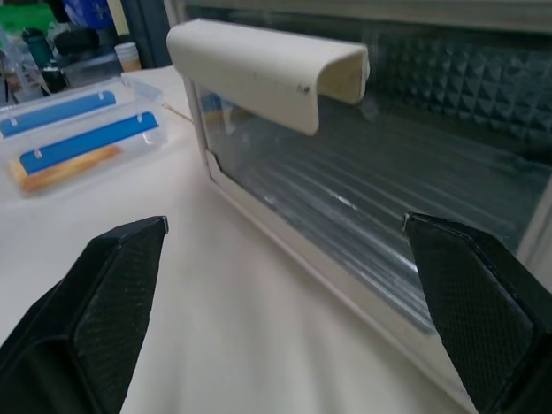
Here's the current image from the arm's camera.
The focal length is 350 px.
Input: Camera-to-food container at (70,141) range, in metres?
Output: Approximately 0.368 m.
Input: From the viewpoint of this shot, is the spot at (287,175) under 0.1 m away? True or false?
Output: False.
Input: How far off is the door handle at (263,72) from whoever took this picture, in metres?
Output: Approximately 0.148 m.
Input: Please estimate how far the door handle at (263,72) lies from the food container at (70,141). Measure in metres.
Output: Approximately 0.308 m.
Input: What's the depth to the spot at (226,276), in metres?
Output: Approximately 0.256 m.
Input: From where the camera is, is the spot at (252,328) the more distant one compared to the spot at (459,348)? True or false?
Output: True.
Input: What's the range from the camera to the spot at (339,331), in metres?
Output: Approximately 0.211 m.
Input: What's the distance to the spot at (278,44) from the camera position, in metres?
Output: Approximately 0.151 m.
